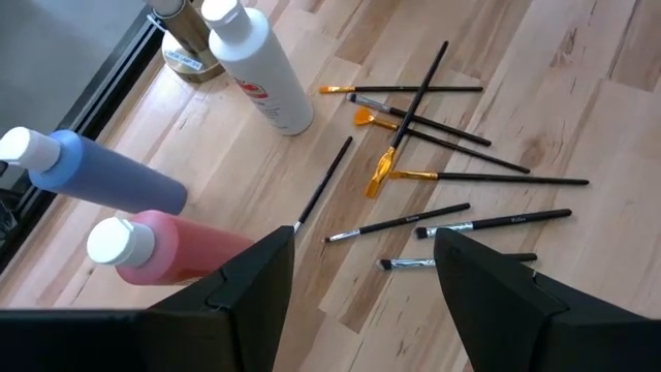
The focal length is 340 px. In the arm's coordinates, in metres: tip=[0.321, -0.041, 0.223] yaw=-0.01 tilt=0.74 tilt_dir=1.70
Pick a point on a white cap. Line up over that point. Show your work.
White cap: at (120, 239)
Spot straight below the gripper: (374, 296)
Gap right in the picture ≈ -0.140 m
Gap up in the picture ≈ 0.021 m
Picture right, in the arm's axes = (cos(yaw), sin(yaw)) = (cos(-0.01), sin(-0.01)) = (1.000, -0.010)
Picture up, in the arm's axes = (-sin(yaw), cos(yaw)) = (0.010, 1.000)
Move = gap right × picture right + gap up × picture up = -0.140 × (1.000, -0.010) + 0.021 × (0.010, 1.000) = (-0.140, 0.022) m
New position = tip + move = (0.321, -0.041) + (-0.140, 0.022) = (0.181, -0.019) m
Distance to move = √((-0.140)² + 0.022²) = 0.142 m
Already lined up (within 0.02 m)? 0.142 ≥ 0.02, so no
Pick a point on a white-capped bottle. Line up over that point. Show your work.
White-capped bottle: at (244, 44)
Spot straight below the gripper: (374, 296)
Gap right in the picture ≈ -0.085 m
Gap up in the picture ≈ 0.166 m
Picture right, in the arm's axes = (cos(yaw), sin(yaw)) = (cos(-0.01), sin(-0.01)) = (1.000, -0.010)
Picture up, in the arm's axes = (-sin(yaw), cos(yaw)) = (0.010, 1.000)
Move = gap right × picture right + gap up × picture up = -0.085 × (1.000, -0.010) + 0.166 × (0.010, 1.000) = (-0.083, 0.167) m
New position = tip + move = (0.321, -0.041) + (-0.083, 0.167) = (0.238, 0.126) m
Distance to move = √((-0.083)² + 0.167²) = 0.186 m
Already lined up (within 0.02 m)? 0.186 ≥ 0.02, so no
